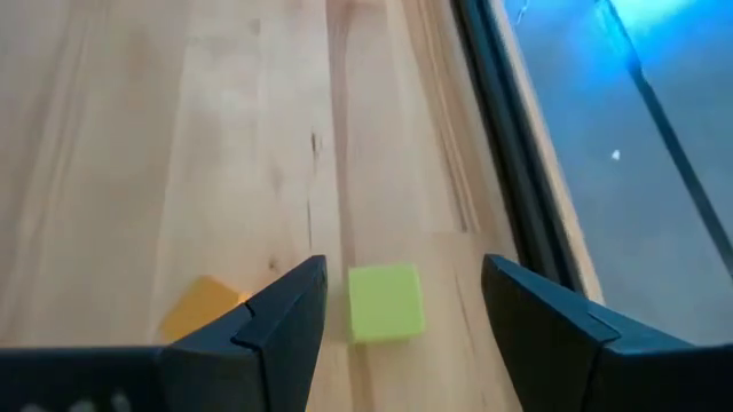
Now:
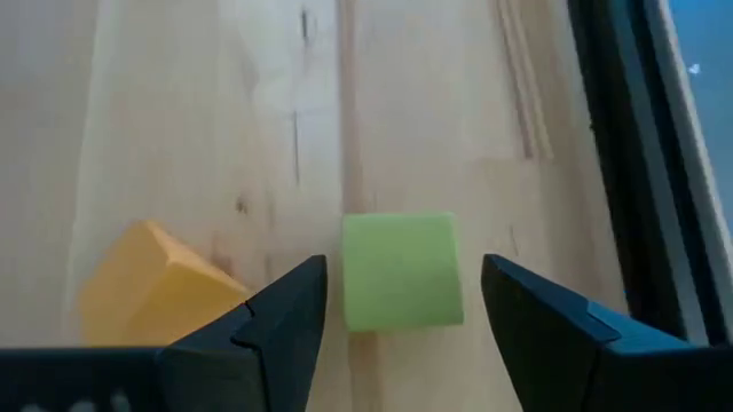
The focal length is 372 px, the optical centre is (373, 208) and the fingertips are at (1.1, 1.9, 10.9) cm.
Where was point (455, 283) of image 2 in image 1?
[418, 308]
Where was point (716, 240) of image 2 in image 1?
[582, 291]
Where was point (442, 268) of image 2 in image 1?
[411, 299]
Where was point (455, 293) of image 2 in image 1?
[418, 314]
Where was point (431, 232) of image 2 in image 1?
[402, 276]
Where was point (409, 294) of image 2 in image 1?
[391, 315]
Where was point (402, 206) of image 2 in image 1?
[382, 262]
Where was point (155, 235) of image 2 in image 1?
[214, 285]
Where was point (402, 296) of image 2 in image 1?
[387, 316]
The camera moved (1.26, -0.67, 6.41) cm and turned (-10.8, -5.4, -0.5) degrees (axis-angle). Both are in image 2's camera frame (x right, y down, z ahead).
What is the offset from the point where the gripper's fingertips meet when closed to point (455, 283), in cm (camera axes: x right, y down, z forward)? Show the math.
In image 1: (418, 308)
Lens distortion: small
With the camera's turn undone = (418, 308) rotated by (10.8, 5.4, 0.5) degrees = (452, 237)
Parallax in y = 237 - 283 = -46 px
Pixels from centre = 237 - 208 = 29 px
Depth = (focal length * move down - pixels from centre * move ahead) / parallax = (372 * (-0.67) - 29 * 6.41) / (-46) = (-249.24 - 185.89) / (-46) = -435.13 / (-46) = 9.5 cm
Right of the camera = (x - centre x) * depth / focal length = (455 - 373) * 9.5 / 372 = 2.1 cm
Down from the camera = (y - centre y) * depth / focal length = (283 - 208) * 9.5 / 372 = 1.9 cm
From the fingertips = (right, down, depth) - fingertips = (2.1, 1.9, 9.5) - (1.1, 1.9, 10.9) = (1.0, 0.0, -1.4) cm
Is that point where the fingertips would close? yes
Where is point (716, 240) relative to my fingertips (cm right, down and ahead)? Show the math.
In image 1: (582, 291)
Lens distortion: small
With the camera's turn undone = (582, 291) rotated by (10.8, 5.4, 0.5) degrees = (624, 224)
Parallax in x = 624 - 716 = -92 px
Pixels from centre = 624 - 373 = 251 px
Depth = (focal length * move right - pixels from centre * move ahead) / parallax = (372 * 1.26 - 251 * 6.41) / (-92) = (468.72 - 1608.91) / (-92) = -1140.19 / (-92) = 12.4 cm
Right of the camera ≈ 11.6 cm
Down from the camera ≈ 1.1 cm
From the fingertips = (right, down, depth) - fingertips = (11.6, 1.1, 12.4) - (1.1, 1.9, 10.9) = (10.5, -0.8, 1.5) cm
Is that point where the fingertips would close? no
